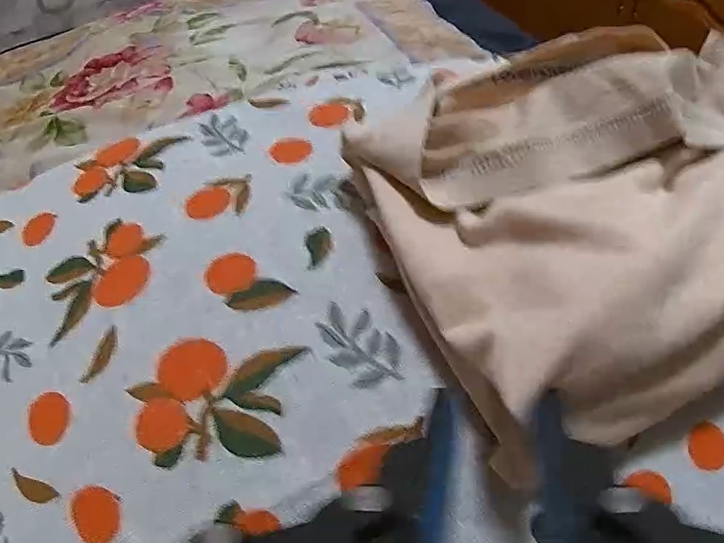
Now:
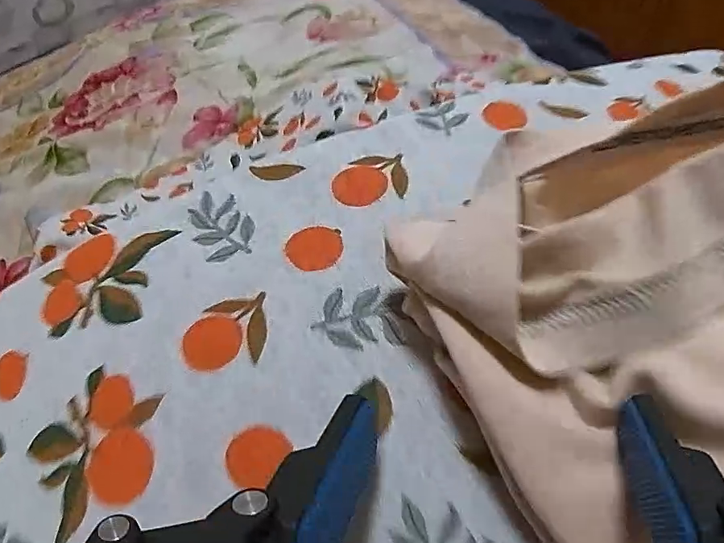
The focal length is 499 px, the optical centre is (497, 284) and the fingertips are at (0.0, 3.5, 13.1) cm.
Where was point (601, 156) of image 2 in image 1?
[500, 85]
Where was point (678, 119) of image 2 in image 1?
[556, 60]
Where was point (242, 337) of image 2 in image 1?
[230, 200]
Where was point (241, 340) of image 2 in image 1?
[229, 202]
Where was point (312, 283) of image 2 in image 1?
[286, 170]
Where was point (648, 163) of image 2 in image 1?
[529, 86]
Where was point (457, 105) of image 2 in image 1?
[409, 71]
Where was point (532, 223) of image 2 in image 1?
[440, 118]
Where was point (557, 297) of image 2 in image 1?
[450, 161]
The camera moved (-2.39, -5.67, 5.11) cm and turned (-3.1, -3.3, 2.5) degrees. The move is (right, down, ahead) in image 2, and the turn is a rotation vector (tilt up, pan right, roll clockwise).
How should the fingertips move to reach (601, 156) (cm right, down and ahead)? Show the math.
In image 1: (500, 85)
Lens distortion: too large to triangulate
Estimated depth ≈ 13.6 cm
Right of the camera = (x - centre x) * depth / focal length = (601 - 497) * 13.6 / 499 = 2.8 cm
Down from the camera = (y - centre y) * depth / focal length = (156 - 284) * 13.6 / 499 = -3.5 cm
From the fingertips = (right, down, depth) - fingertips = (2.8, -3.5, 13.6) - (0.0, 3.5, 13.1) = (2.8, -7.0, 0.5) cm
Between the fingers? no
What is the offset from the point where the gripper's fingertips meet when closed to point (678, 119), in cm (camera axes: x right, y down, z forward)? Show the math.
In image 1: (556, 60)
Lens distortion: too large to triangulate
Estimated depth ≈ 13.6 cm
Right of the camera ≈ 5.4 cm
Down from the camera ≈ -4.9 cm
From the fingertips = (right, down, depth) - fingertips = (5.4, -4.9, 13.6) - (0.0, 3.5, 13.1) = (5.4, -8.4, 0.5) cm
Between the fingers? no
